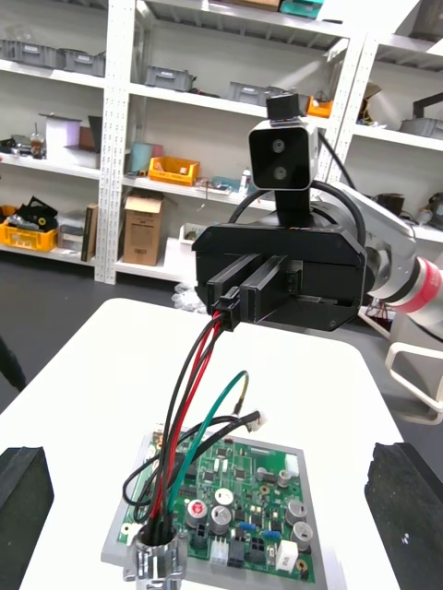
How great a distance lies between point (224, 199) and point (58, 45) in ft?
4.74

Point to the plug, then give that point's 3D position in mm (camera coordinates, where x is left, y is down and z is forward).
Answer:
[227,303], at (-5, 5, 184)

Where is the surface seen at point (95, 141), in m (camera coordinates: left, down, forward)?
(0.821, -1.020, 2.406)

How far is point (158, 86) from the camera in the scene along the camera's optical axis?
2.20 metres

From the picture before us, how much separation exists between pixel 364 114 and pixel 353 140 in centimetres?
32.0

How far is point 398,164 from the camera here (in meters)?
2.67

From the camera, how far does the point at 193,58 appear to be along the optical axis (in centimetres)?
247.0

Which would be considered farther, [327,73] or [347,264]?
[327,73]

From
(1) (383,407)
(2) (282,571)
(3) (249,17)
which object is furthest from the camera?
(3) (249,17)

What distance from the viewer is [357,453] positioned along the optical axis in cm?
65.4

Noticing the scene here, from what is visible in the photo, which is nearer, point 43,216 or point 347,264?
point 347,264

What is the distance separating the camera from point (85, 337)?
84.2cm

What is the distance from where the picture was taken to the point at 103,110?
2.23 meters

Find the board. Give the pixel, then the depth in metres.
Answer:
(234, 517), 0.342 metres

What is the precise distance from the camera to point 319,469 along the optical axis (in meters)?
0.60

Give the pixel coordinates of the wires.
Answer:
(190, 396)

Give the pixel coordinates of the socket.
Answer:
[156, 559]

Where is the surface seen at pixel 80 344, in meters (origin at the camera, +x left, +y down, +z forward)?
(0.310, 0.115, 0.815)

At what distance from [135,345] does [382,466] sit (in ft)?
2.62

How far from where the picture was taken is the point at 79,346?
0.81m

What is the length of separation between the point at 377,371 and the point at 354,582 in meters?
0.97
